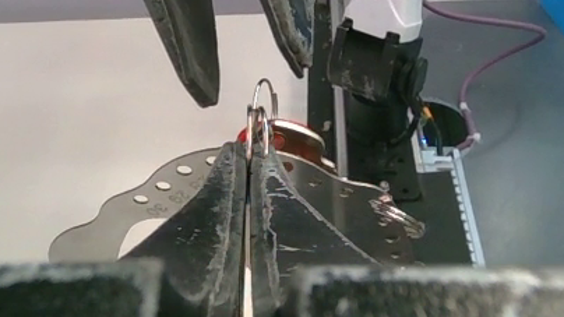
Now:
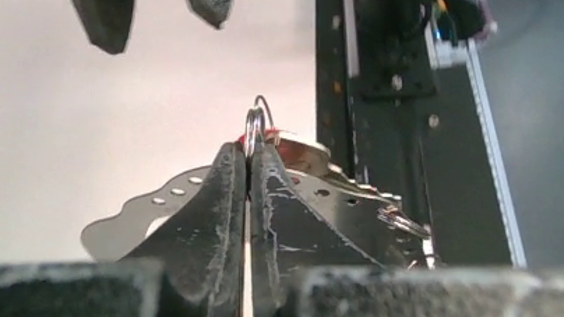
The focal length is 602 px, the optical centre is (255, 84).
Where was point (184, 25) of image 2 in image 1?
[180, 121]
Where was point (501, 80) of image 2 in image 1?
[484, 187]
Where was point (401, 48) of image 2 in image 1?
[388, 153]
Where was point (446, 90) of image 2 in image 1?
[431, 195]
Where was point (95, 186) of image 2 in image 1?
hidden
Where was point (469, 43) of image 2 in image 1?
[454, 152]
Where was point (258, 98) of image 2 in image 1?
hidden
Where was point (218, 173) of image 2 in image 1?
on the gripper
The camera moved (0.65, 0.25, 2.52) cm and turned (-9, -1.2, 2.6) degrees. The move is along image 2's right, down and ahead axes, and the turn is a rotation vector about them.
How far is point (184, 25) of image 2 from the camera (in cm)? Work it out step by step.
Same point in image 1: (180, 121)
Lens distortion: small
Corrected for the turn = (180, 121) rotated by (9, 1.2, -2.6) degrees = (192, 29)
Parallax in x = 192 - 184 = 8 px, too small to triangulate
Estimated depth ≈ 69.7 cm
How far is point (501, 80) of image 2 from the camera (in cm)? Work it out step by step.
Same point in image 1: (484, 187)
Lens distortion: small
Corrected for the turn = (484, 187) rotated by (9, 1.2, -2.6) degrees = (498, 81)
Parallax in x = 498 - 501 = -3 px, too small to triangulate
Estimated depth ≈ 58.3 cm
